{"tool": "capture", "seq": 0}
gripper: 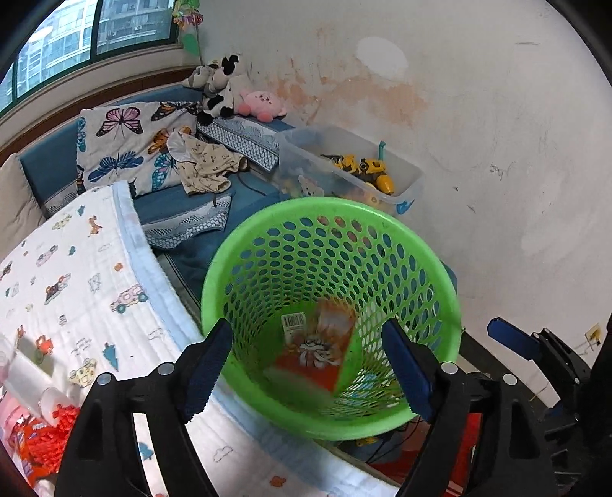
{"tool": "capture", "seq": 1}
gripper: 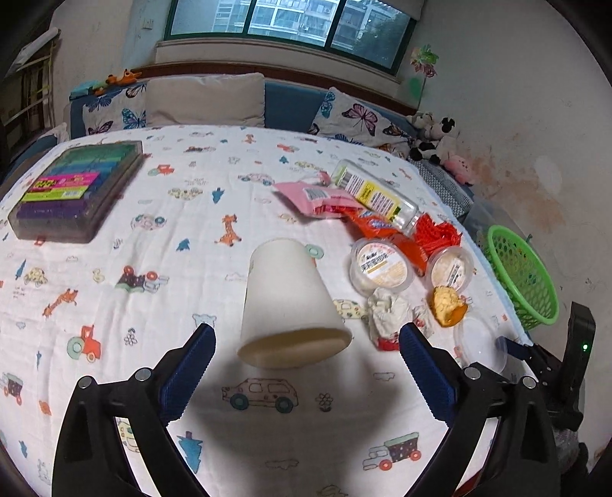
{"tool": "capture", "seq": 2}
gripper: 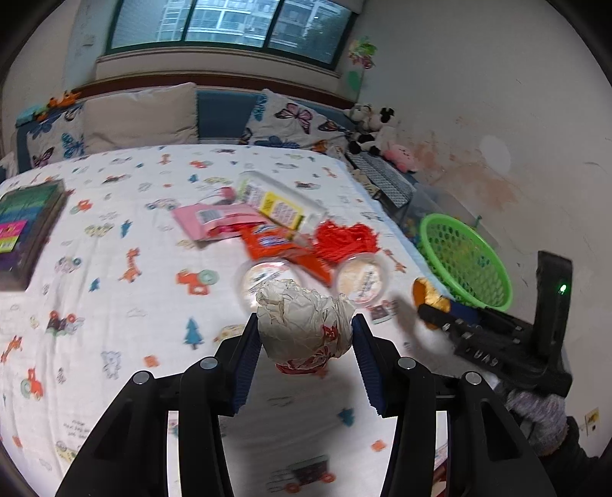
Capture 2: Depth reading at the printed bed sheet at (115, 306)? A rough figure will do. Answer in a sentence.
The camera is separated from the printed bed sheet at (115, 306) by 0.18 metres.
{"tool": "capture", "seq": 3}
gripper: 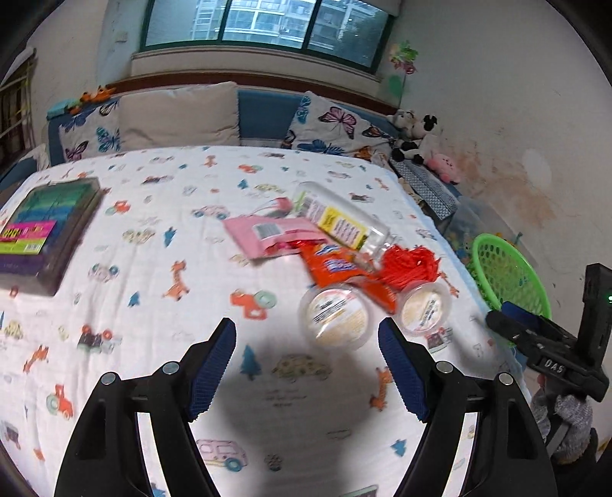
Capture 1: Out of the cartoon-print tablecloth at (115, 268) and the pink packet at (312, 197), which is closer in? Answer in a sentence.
Out of the cartoon-print tablecloth at (115, 268) and the pink packet at (312, 197), closest to the camera is the cartoon-print tablecloth.
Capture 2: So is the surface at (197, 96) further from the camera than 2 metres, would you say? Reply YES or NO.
NO
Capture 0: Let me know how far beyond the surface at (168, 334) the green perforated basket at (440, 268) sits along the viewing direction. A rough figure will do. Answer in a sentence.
The range offset of the green perforated basket at (440, 268) beyond the surface at (168, 334) is 0.06 metres.
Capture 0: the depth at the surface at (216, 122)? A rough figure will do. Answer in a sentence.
By my estimate, the surface at (216, 122) is 0.91 metres from the camera.
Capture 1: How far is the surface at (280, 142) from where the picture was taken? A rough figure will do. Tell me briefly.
The surface at (280, 142) sits 0.45 metres from the camera.
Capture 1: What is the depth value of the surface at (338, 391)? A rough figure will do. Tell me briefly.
The depth at the surface at (338, 391) is 0.16 metres.
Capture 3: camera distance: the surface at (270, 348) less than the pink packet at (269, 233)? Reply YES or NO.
YES
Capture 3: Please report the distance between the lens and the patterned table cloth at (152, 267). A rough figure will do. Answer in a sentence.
The distance between the lens and the patterned table cloth at (152, 267) is 0.22 metres.
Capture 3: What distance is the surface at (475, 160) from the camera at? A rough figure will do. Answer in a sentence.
Looking through the camera, the surface at (475, 160) is about 0.94 metres away.
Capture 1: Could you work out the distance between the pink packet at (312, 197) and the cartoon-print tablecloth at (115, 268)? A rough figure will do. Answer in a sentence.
The distance from the pink packet at (312, 197) to the cartoon-print tablecloth at (115, 268) is 0.23 metres.
